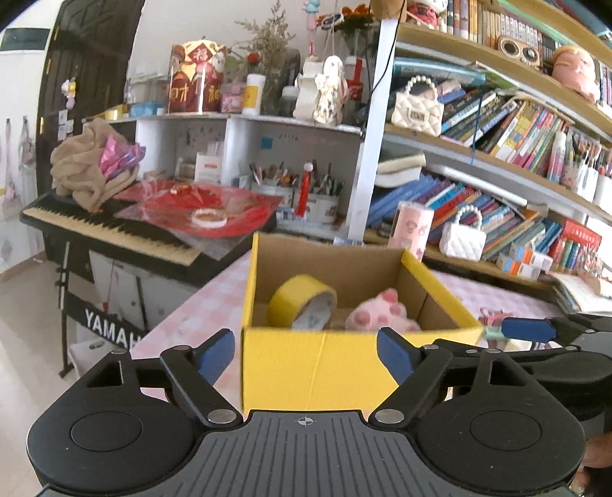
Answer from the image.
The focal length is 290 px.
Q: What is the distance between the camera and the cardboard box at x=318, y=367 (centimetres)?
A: Depth: 23.5 centimetres.
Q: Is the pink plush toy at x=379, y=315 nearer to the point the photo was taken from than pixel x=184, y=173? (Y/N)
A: Y
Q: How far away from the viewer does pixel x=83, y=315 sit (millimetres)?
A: The camera is 857 millimetres from pixel x=83, y=315.
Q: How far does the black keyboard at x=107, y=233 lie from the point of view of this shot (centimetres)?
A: Depth: 57.0 centimetres.
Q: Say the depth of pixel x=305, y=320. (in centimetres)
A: Around 40.6 centimetres.
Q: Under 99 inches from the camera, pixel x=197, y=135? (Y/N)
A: Y
